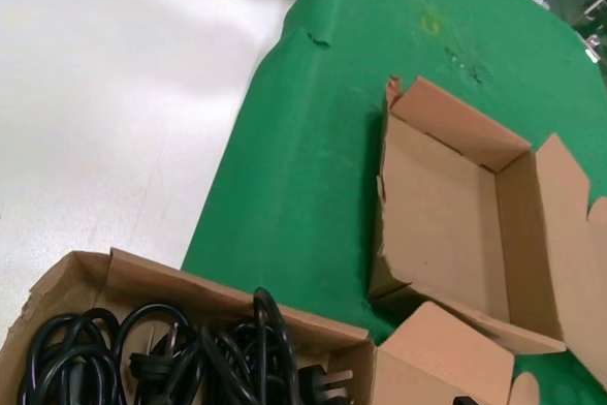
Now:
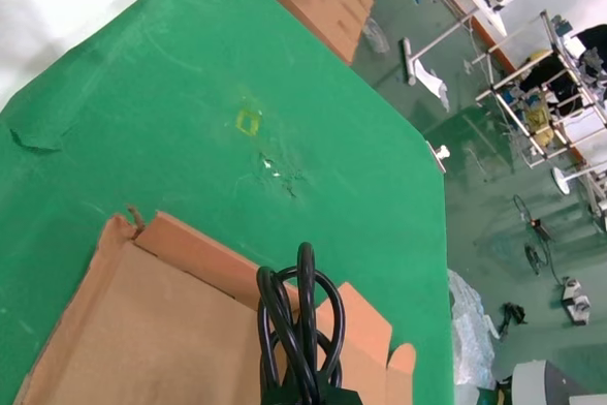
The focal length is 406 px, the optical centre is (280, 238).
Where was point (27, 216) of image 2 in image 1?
[322, 94]
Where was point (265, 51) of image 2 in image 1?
out of view
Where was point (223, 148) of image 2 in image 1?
[420, 45]
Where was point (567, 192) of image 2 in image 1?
out of view
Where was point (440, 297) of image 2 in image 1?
out of view
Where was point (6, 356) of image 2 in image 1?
[343, 181]
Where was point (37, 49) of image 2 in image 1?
out of view
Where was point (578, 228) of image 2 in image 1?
out of view
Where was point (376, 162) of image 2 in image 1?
[535, 53]
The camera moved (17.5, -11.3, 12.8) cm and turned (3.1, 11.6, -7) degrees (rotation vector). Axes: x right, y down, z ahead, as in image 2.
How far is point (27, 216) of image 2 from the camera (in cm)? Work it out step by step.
Same point in image 1: (322, 94)
Lens distortion: small
Without the rotation = (322, 94) rotated by (-3.1, -11.6, 7) degrees = (255, 120)
Shift in x = 255 - 27 = 228 px
Pixels from centre = 255 - 280 = -25 px
Depth = (focal length × move right - pixels from centre × move ahead) / shift = (406 × 17.5 - (-25) × 12.8) / 228 = (7105 - (-320)) / 228 = 7425 / 228 = 32.6 cm
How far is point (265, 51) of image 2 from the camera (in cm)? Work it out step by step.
Same point in image 1: out of view, so can't triangulate
Depth by eye ≈ 60.8 cm
